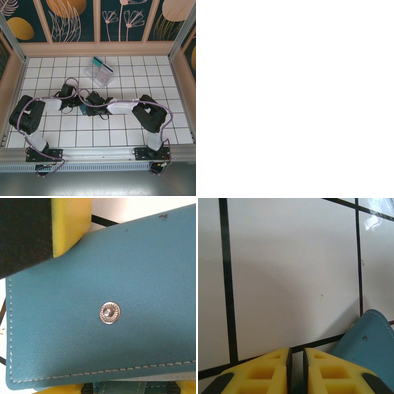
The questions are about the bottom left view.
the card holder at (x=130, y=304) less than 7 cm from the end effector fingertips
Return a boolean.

True

